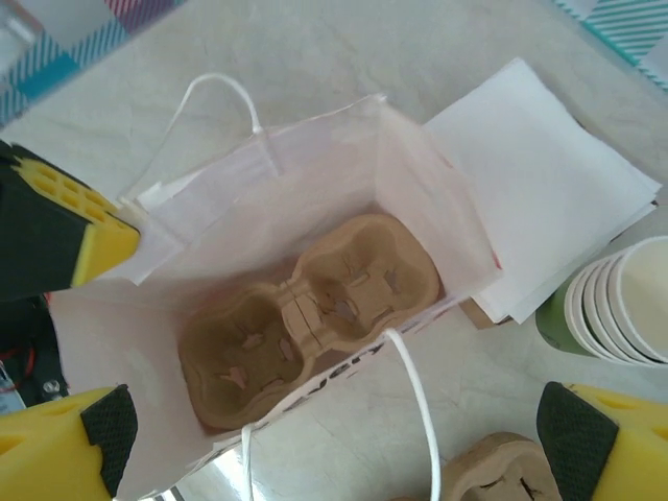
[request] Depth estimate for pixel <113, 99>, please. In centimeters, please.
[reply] The depth is 54.2 cm.
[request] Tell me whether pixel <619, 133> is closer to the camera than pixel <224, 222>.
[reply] No.
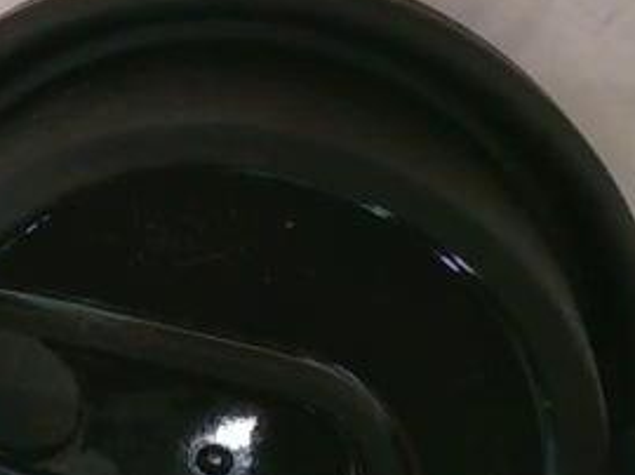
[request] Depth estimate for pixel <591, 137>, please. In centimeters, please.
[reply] The depth is 9.4 cm.
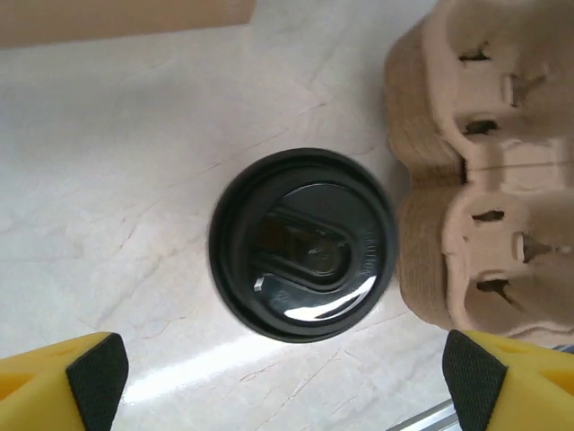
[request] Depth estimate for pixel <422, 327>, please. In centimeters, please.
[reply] The depth is 30.7 cm.
